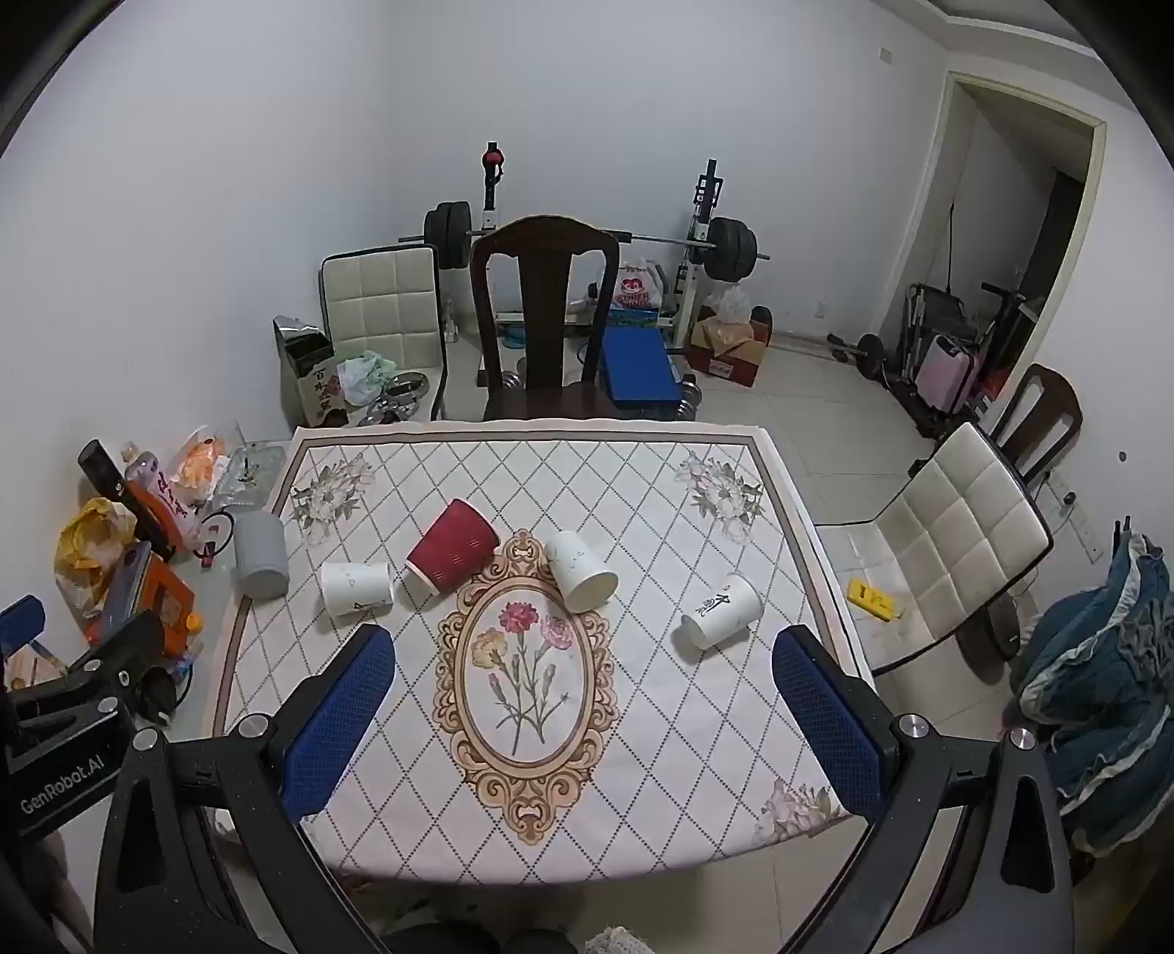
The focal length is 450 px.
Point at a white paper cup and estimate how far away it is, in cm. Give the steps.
Position in the image: (585, 581)
Edges: (567, 531), (597, 607)
Span in the image = sqrt((597 - 567)^2 + (607 - 531)^2) = 82 px
True span ≈ 10.4 cm
Distance from the camera = focal length * true span / span in the image = 450 * 10.4 / 82 = 57.1 cm
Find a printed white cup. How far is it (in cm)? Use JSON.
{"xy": [352, 588], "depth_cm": 50.1}
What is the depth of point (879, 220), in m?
1.936
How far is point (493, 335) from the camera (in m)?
1.272
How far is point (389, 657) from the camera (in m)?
0.109
